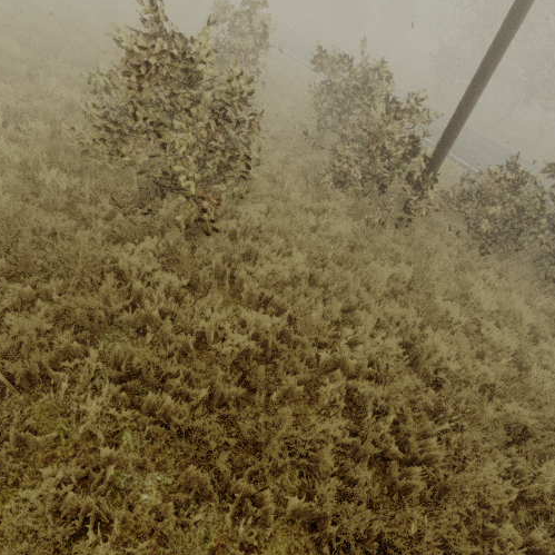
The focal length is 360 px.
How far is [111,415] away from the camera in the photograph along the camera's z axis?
3616mm

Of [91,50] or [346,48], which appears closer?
[91,50]

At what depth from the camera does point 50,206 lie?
5334 millimetres

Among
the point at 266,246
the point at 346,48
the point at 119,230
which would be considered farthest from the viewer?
the point at 346,48

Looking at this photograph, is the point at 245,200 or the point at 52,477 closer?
the point at 52,477

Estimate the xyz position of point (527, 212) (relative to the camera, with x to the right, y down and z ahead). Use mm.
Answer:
(5368, -1404, 7728)

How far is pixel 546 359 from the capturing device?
6.16 metres

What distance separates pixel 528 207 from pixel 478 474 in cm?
629

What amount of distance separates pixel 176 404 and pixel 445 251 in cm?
647

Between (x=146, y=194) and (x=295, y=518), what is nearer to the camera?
(x=295, y=518)

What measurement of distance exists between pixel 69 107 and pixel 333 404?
8088mm

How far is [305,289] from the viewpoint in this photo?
18.3 ft

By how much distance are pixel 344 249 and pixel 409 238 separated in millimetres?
1820

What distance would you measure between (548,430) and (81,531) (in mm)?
6079

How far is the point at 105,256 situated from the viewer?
4575 millimetres

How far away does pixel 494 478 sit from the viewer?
13.4ft

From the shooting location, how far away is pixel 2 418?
305 centimetres

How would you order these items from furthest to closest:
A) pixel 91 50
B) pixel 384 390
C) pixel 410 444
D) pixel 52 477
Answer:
1. pixel 91 50
2. pixel 384 390
3. pixel 410 444
4. pixel 52 477

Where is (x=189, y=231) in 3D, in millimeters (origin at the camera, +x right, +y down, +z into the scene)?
(-1518, -796, 6060)

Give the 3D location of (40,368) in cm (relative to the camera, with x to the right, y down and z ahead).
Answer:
(-242, 92, 362)

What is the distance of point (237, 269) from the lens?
5.58m

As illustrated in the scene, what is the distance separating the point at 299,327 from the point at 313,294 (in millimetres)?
934

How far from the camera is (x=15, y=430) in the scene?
299cm
